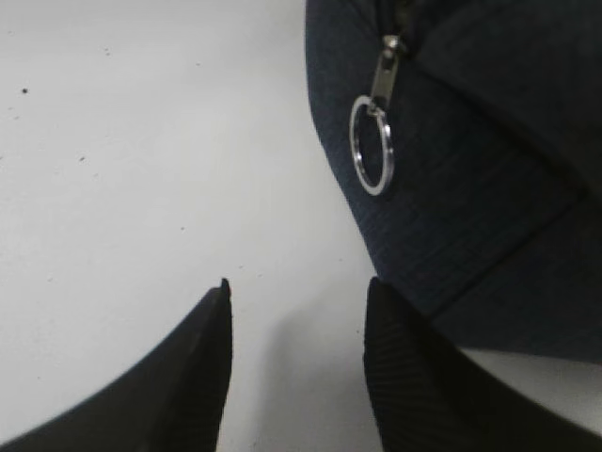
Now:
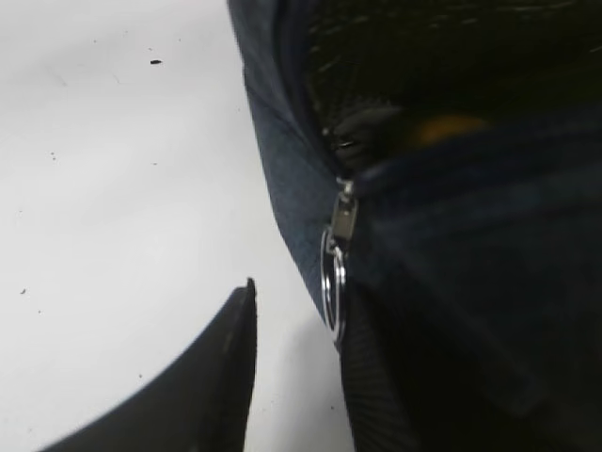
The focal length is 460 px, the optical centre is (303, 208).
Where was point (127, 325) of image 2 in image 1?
[179, 198]
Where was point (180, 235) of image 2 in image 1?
[224, 133]
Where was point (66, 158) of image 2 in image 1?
[122, 63]
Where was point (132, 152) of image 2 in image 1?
[182, 61]
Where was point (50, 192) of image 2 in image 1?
[109, 90]
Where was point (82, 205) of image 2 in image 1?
[138, 102]
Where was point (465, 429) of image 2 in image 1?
on the gripper
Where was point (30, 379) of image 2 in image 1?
[97, 232]
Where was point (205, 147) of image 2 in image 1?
[248, 62]
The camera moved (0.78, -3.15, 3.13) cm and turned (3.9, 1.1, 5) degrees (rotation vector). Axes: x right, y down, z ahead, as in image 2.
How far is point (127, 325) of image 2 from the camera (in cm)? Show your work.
Same point in image 1: (179, 198)
Lens distortion: small
With the camera's turn undone = (179, 198) rotated by (-3.9, -1.1, -5) degrees = (170, 241)
Disparity in y = 241 − 325 = -84 px
Pixels from centre = 241 − 208 = 33 px
Depth = (focal length × move down − pixels from centre × move ahead) / disparity = (460 × (-3.15) − 33 × 3.13) / (-84) = (-1449 − 103.29) / (-84) = -1552.29 / (-84) = 18.5 cm
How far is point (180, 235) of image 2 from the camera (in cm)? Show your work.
Same point in image 1: (224, 133)
Lens distortion: small
With the camera's turn undone = (224, 133) rotated by (-3.9, -1.1, -5) degrees = (211, 172)
Disparity in y = 172 − 235 = -63 px
Pixels from centre = 172 − 208 = -36 px
Depth = (focal length × move down − pixels from centre × move ahead) / disparity = (460 × (-3.15) − (-36) × 3.13) / (-63) = (-1449 − (-112.68)) / (-63) = -1336.32 / (-63) = 21.2 cm
